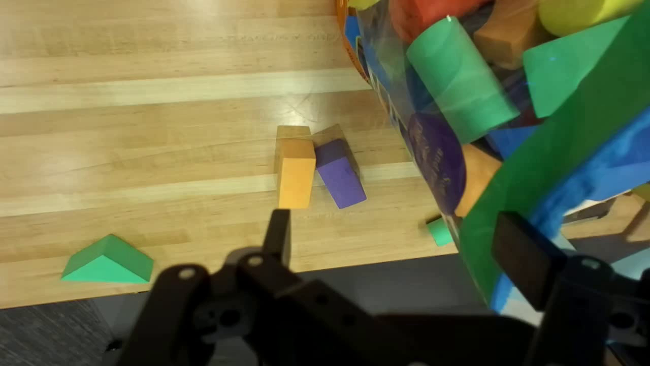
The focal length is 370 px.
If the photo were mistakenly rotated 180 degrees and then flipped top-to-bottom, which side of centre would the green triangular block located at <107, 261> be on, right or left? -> right
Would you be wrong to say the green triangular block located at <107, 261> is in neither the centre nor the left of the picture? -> yes
